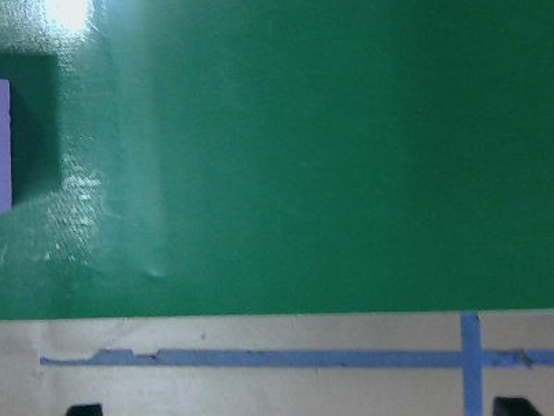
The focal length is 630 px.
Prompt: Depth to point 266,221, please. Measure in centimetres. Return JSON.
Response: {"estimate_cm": 27.9}

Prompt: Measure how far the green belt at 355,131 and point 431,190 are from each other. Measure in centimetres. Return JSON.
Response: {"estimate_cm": 4.0}

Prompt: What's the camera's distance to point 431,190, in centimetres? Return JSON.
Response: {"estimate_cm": 26.8}

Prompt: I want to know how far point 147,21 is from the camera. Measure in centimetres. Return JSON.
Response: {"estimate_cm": 27.3}

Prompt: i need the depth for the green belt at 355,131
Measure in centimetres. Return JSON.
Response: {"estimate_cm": 26.9}

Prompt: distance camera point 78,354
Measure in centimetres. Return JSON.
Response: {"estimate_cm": 38.1}

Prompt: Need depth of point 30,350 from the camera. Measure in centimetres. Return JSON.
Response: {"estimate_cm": 38.5}

